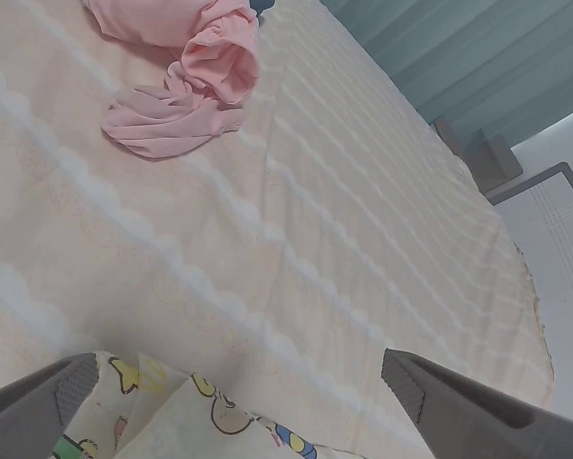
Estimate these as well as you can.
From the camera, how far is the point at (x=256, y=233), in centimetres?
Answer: 24.4 centimetres
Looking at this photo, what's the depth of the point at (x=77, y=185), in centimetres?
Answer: 15.4 centimetres
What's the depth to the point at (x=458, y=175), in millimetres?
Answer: 980 millimetres
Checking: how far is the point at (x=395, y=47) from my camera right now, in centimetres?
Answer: 122.5 centimetres
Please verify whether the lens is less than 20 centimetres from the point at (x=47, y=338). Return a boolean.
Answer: True
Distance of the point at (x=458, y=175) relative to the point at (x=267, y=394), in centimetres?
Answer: 103.2 centimetres
